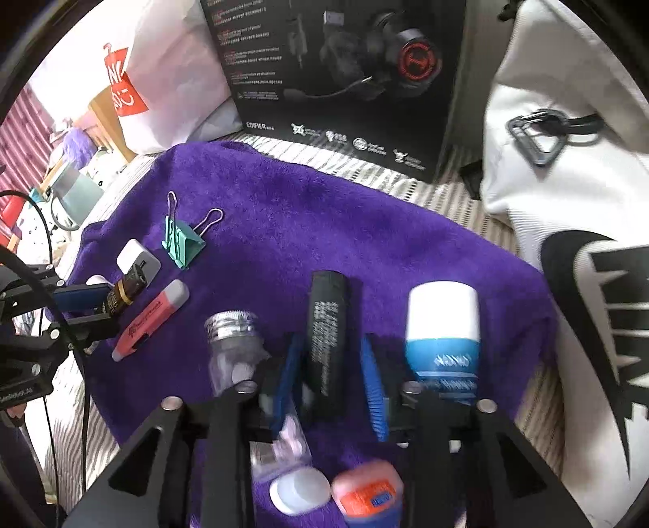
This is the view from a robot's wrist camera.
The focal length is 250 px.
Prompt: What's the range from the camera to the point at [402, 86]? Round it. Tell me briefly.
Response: Maybe 12 cm.

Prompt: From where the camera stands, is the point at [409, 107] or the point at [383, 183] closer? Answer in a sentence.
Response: That would be the point at [409, 107].

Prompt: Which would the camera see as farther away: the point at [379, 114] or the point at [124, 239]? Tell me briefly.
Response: Farther: the point at [124, 239]

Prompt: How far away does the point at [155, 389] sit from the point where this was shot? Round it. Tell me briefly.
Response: 12 cm or so.

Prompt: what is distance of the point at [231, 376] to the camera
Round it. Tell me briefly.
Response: About 9 cm from the camera.

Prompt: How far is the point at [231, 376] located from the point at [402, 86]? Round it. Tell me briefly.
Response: 18 cm

